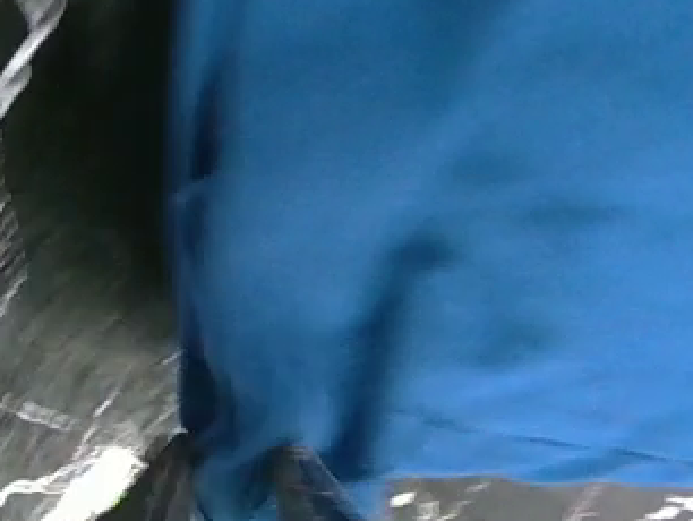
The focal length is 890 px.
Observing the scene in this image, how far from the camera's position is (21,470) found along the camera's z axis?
0.162 metres

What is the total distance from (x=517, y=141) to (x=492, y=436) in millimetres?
69

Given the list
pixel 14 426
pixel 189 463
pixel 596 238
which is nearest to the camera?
pixel 189 463

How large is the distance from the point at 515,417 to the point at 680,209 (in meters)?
0.054

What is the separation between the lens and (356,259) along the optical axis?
6.27 inches

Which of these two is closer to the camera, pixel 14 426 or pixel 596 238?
pixel 14 426

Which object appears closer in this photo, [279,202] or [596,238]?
[279,202]

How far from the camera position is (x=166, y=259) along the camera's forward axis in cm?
14.9

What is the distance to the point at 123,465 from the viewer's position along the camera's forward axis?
0.172 metres

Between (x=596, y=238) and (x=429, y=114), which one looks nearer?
(x=429, y=114)

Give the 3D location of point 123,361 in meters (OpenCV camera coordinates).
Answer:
(-0.041, 0.018, 0.157)

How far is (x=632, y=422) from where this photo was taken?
0.212 metres

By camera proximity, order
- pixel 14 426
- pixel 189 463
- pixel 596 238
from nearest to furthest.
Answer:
pixel 189 463, pixel 14 426, pixel 596 238

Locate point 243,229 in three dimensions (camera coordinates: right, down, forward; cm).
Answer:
(-1.7, -0.5, 14.5)

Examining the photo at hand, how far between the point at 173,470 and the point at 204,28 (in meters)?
0.062

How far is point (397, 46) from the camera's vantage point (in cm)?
14.2

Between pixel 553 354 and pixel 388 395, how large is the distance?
1.48 inches

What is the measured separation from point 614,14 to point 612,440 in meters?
0.104

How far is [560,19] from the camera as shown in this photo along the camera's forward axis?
15.1 centimetres

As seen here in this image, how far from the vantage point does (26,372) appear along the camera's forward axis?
0.150m

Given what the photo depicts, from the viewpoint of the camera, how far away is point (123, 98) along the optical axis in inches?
5.15

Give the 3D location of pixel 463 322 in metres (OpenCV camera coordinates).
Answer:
(0.022, 0.012, 0.174)

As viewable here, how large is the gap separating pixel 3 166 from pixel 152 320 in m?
0.040
